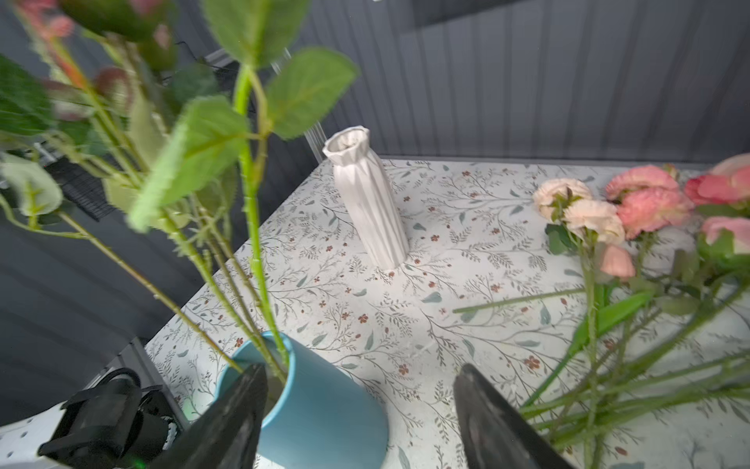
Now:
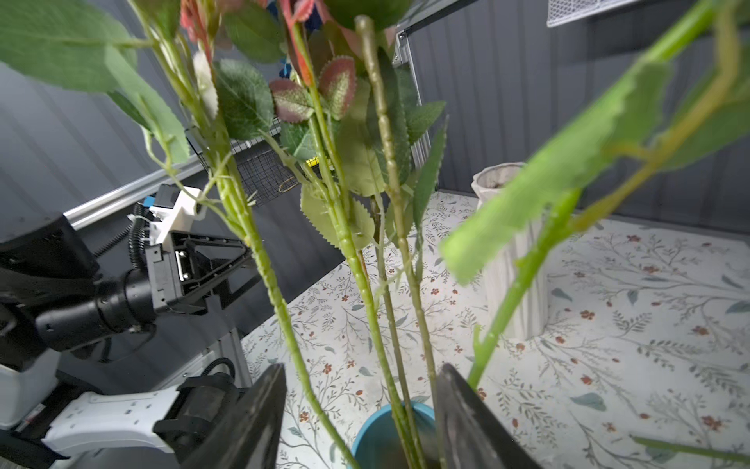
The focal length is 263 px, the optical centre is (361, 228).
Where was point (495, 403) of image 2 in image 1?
[373, 321]
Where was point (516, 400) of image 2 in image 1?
[387, 314]
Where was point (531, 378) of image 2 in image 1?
[398, 295]
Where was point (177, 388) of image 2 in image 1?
[62, 407]
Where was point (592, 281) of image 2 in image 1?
[439, 212]
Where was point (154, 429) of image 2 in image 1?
[39, 453]
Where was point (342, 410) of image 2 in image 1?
hidden
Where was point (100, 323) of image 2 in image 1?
out of view
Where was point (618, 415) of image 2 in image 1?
[448, 301]
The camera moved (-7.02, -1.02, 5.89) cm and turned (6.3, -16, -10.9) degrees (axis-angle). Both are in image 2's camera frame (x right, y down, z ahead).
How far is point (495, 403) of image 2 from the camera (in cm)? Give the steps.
In image 1: (373, 321)
Lens distortion: small, but non-square pixels can throw off triangulation
Depth by eye ≈ 34.5 cm
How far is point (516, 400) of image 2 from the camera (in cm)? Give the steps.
In image 1: (387, 314)
Lens distortion: small, but non-square pixels can throw off triangulation
Depth by eye ≈ 33.9 cm
